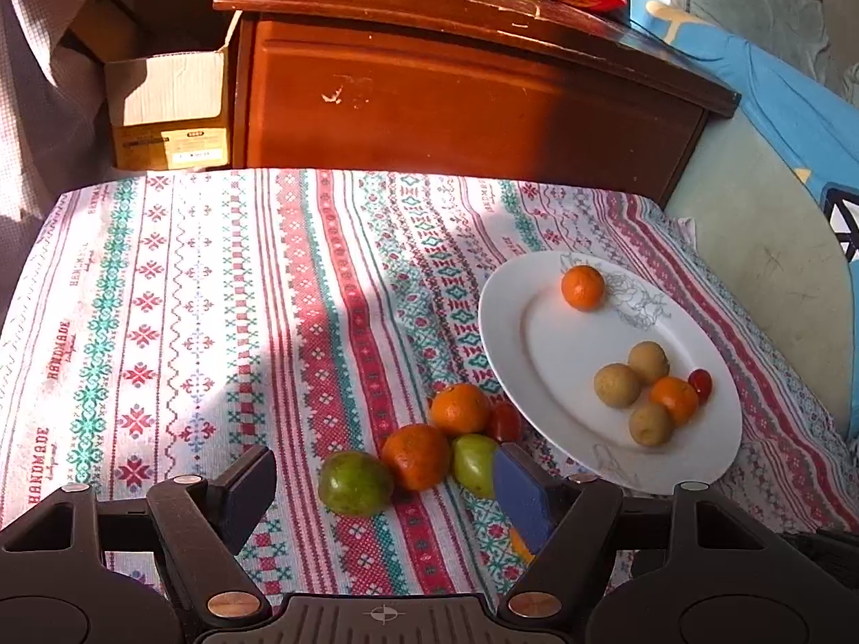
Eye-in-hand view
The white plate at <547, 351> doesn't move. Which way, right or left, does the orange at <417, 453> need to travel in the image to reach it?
right
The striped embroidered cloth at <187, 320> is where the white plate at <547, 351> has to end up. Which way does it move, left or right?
left
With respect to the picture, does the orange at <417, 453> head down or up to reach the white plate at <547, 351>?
up
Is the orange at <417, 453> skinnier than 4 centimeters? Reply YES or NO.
YES
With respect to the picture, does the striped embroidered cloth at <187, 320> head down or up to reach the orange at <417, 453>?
down
